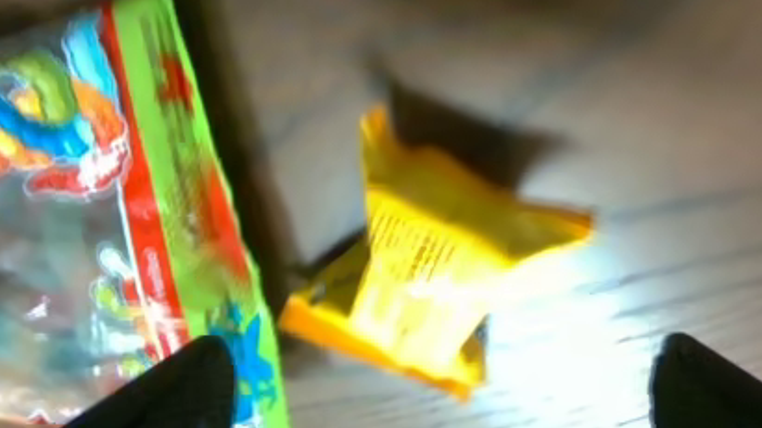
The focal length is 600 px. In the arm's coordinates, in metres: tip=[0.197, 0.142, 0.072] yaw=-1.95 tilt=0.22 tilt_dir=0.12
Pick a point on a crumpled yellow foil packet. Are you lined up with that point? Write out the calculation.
Crumpled yellow foil packet: at (432, 276)
Where the gripper would land: (459, 258)
Gap right in the picture ≈ -0.006 m
Gap up in the picture ≈ -0.006 m
Picture right, in the arm's axes = (cos(yaw), sin(yaw)) = (cos(-1.95), sin(-1.95)) = (-0.370, -0.929)
Picture up, in the arm's axes = (-sin(yaw), cos(yaw)) = (0.929, -0.370)
Move = gap right × picture right + gap up × picture up = -0.006 × (-0.370, -0.929) + (-0.006) × (0.929, -0.370) = (-0.003, 0.008) m
Goal = tip + move = (0.197, 0.142) + (-0.003, 0.008) = (0.194, 0.150) m
Length of the move = √((-0.003)² + 0.008²) = 0.009 m
Lined up (within 0.02 m)? 0.009 < 0.02, so yes
